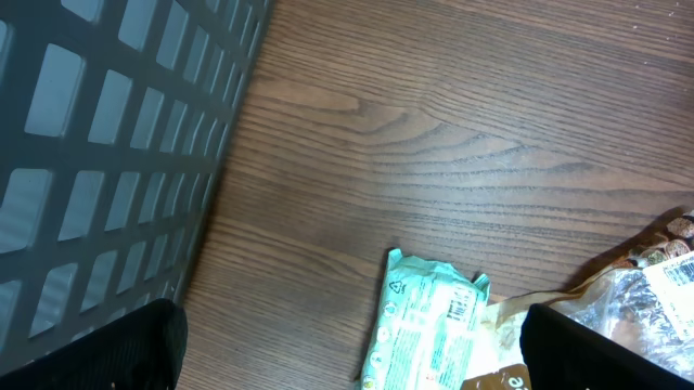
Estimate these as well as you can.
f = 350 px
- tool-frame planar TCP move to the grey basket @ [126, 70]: 8.2 cm to the left and 5.7 cm up
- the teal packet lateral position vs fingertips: 6.2 cm to the right
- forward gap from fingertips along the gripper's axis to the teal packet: 12.6 cm
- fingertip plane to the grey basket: 6.7 cm
